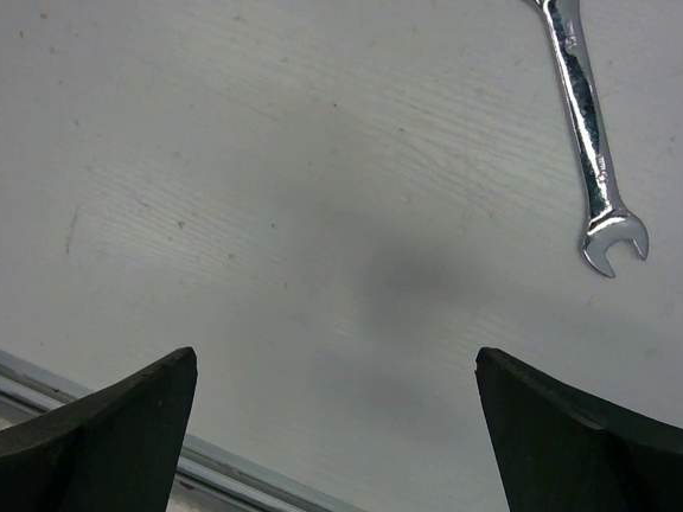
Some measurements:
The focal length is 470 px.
Does the end effector need a leftward or rightward shift to align with the silver edge strip at (21, 384)? Tell me briefly.
Looks like left.

Sideways move to line up with the silver open-end wrench, please. Report lengths in cm. Tell me briefly.
Roughly 12.9 centimeters to the right.

Estimate depth: the silver edge strip at (21, 384). Report lengths in cm. Answer in a sentence.
I'd estimate 27.9 centimeters.

How far past the fingertips, in the pointing direction, is the silver open-end wrench (cm)? Tell me briefly.
8.2 centimeters forward.

